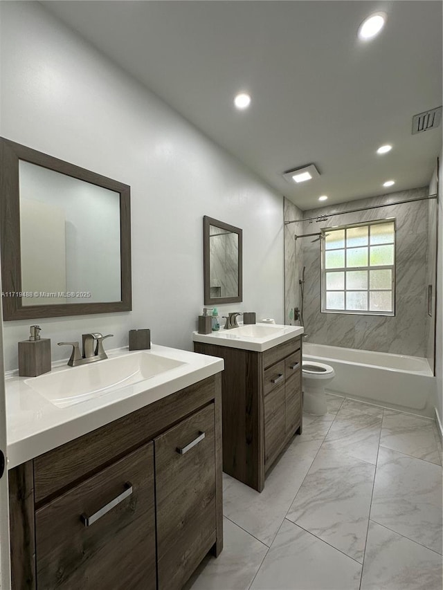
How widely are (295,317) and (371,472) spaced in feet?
7.10

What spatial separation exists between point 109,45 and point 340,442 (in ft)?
9.99

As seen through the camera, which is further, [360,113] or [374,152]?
[374,152]

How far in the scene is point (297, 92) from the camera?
1599 millimetres

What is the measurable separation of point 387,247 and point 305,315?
1.48 m

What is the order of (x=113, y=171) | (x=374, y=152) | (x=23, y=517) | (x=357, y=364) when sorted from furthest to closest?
(x=357, y=364) > (x=374, y=152) > (x=113, y=171) > (x=23, y=517)

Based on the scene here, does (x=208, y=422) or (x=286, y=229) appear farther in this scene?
(x=286, y=229)

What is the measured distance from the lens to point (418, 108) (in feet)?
5.70

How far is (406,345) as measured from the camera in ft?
10.5

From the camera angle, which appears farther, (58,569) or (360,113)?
(360,113)

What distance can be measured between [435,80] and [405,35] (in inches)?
17.4

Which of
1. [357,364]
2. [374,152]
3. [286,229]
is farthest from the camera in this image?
[286,229]

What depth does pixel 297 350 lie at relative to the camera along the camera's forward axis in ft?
6.76

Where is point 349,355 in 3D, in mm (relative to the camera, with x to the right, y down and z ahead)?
(1844, 865, 3572)

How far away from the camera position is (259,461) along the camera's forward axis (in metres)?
1.54

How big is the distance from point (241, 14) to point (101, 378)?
1.80 meters

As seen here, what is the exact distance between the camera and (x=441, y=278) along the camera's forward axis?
85.6 inches

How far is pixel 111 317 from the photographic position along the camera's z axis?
135cm

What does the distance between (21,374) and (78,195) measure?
33.2 inches

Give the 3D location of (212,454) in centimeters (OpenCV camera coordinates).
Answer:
(-4, 71, 111)

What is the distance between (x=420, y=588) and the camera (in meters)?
1.05

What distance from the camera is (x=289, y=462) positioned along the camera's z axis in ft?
5.95

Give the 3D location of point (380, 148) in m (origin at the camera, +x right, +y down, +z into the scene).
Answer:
(1.42, -1.31, 2.23)
